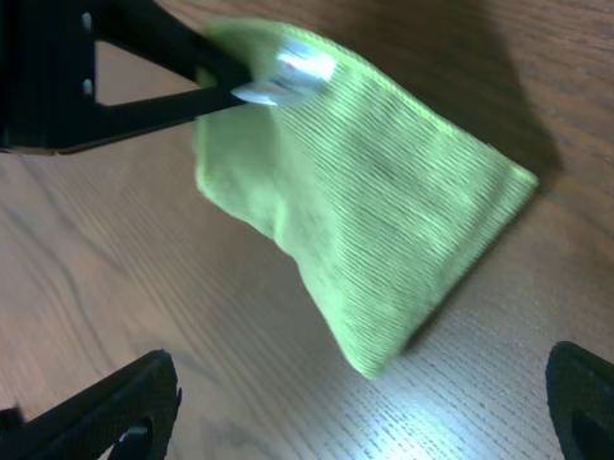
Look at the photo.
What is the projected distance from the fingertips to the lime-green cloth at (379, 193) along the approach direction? In the gripper's forward direction, the gap from the tips to the lime-green cloth measures 9.9 cm.
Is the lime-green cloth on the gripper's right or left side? From the hand's current position, the lime-green cloth is to the right.
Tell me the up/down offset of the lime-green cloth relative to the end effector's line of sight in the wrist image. For the arm to point straight at the lime-green cloth, its up/down shift in the gripper's own frame is 1.0 cm up.
